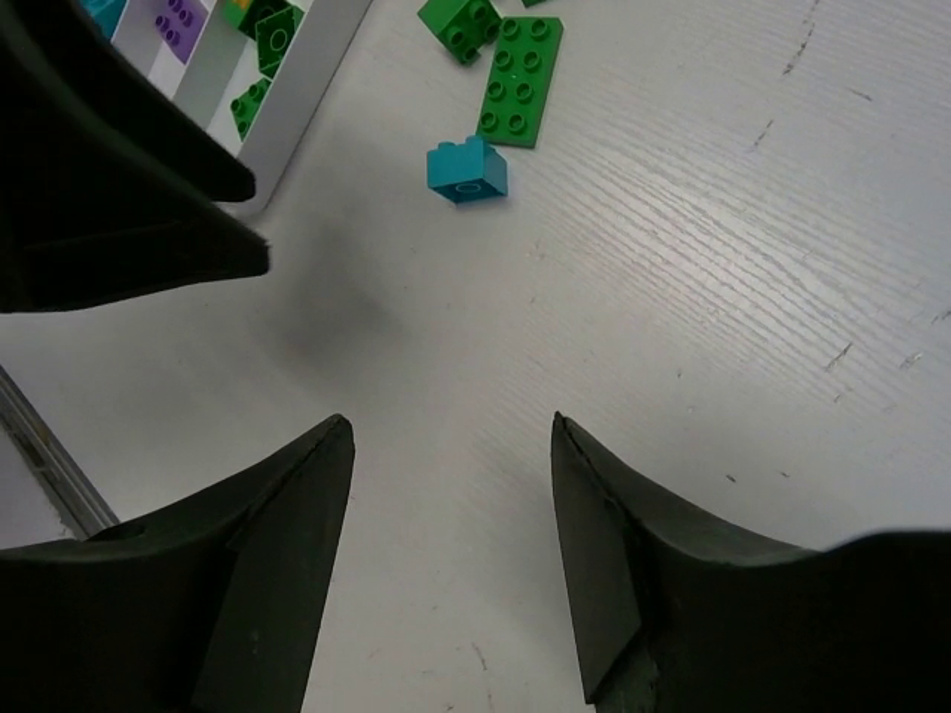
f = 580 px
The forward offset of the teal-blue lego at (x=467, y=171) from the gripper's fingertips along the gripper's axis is 17.3 cm.
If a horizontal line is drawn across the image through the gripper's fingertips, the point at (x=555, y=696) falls below it.
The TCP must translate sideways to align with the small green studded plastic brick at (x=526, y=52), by 3.0 cm to the right.
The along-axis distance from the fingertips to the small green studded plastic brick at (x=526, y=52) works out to 22.6 cm.
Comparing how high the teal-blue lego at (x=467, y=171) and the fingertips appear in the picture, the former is higher.
